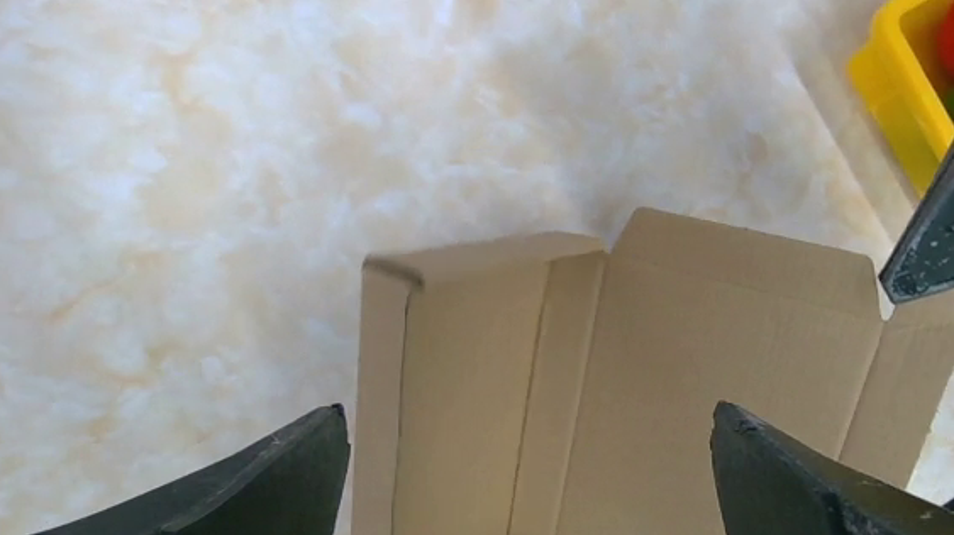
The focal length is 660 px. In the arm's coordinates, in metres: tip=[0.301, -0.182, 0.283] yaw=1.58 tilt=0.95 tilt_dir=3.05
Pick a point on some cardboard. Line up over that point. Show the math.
Cardboard: at (544, 373)
Spot straight below the gripper: (476, 398)
Gap right in the image ≈ 0.035 m
Gap up in the image ≈ 0.015 m
Image right, in the arm's axes = (cos(yaw), sin(yaw)) = (cos(1.58), sin(1.58)) = (-0.009, 1.000)
Image up, in the arm's axes = (-sin(yaw), cos(yaw)) = (-1.000, -0.009)
Move = gap right × image right + gap up × image up = 0.035 × (-0.009, 1.000) + 0.015 × (-1.000, -0.009) = (-0.015, 0.035) m
Goal = tip + move = (0.301, -0.182) + (-0.015, 0.035) = (0.286, -0.147) m
Length of the move = √((-0.015)² + 0.035²) = 0.038 m
Lined up to begin with (within 0.02 m)? 0.038 ≥ 0.02, so no
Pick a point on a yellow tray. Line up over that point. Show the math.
Yellow tray: at (895, 73)
Spot straight below the gripper: (476, 398)
Gap right in the image ≈ 0.251 m
Gap up in the image ≈ 0.194 m
Image right, in the arm's axes = (cos(yaw), sin(yaw)) = (cos(1.58), sin(1.58)) = (-0.009, 1.000)
Image up, in the arm's axes = (-sin(yaw), cos(yaw)) = (-1.000, -0.009)
Move = gap right × image right + gap up × image up = 0.251 × (-0.009, 1.000) + 0.194 × (-1.000, -0.009) = (-0.196, 0.249) m
Goal = tip + move = (0.301, -0.182) + (-0.196, 0.249) = (0.105, 0.067) m
Length of the move = √((-0.196)² + 0.249²) = 0.317 m
Lined up to begin with (within 0.02 m)? 0.317 ≥ 0.02, so no
